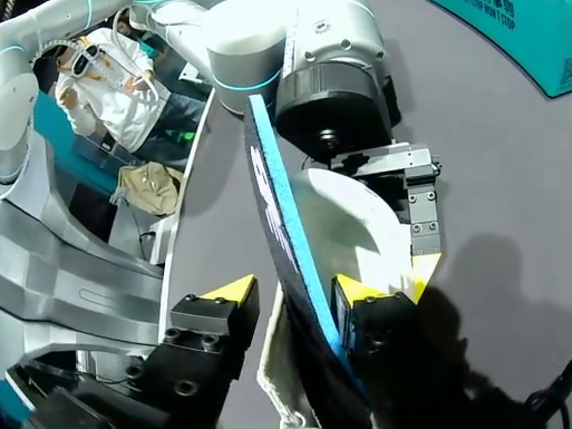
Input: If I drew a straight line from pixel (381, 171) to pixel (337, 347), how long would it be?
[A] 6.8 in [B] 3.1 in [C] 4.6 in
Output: C
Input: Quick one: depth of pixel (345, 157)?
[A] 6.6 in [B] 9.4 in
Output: A
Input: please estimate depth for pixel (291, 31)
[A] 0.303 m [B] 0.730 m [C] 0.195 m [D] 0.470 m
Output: C
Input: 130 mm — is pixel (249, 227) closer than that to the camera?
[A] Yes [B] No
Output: B
